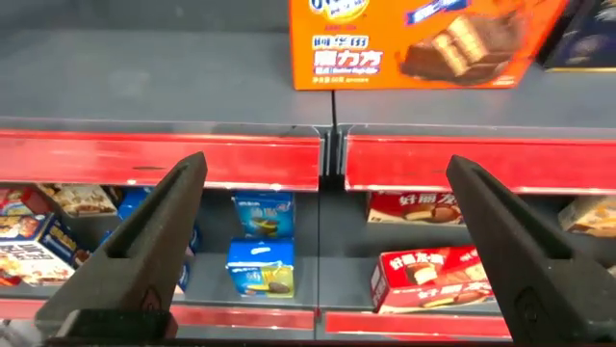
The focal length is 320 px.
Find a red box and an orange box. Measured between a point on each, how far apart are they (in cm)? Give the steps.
Red box: pixel (424, 279), depth ≈ 46.1 cm
Orange box: pixel (371, 43), depth ≈ 22.0 cm
Difference in the image plane ≈ 27.8 cm
Depth difference = 46.1 − 22.0 = 24.1 cm
Total distance = √(difference in the image plane² + depth difference²) = √(27.8² + 24.1²) = 36.8 cm
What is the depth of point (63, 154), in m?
0.231
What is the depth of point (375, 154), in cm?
22.5
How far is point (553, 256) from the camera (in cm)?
7.9
